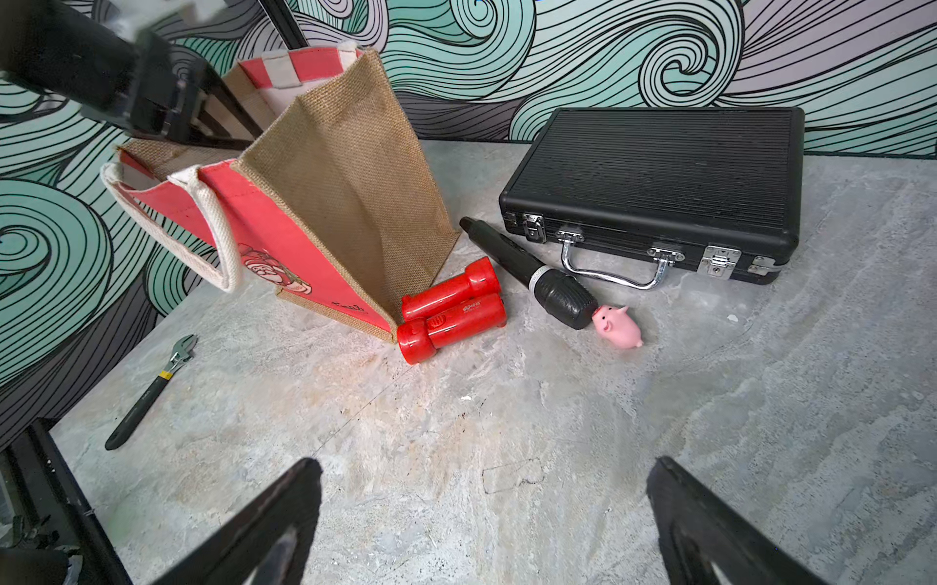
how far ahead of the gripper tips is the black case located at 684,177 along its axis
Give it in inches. About 12.3 inches
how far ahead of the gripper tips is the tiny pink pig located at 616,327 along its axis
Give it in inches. About 8.1 inches
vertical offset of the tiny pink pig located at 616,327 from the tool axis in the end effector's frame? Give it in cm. 8.4 centimetres down
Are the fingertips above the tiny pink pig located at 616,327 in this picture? No
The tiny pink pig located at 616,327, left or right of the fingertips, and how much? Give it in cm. 13.1 centimetres right
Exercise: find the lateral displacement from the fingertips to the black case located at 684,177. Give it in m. 0.224 metres right
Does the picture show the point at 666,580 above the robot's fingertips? No
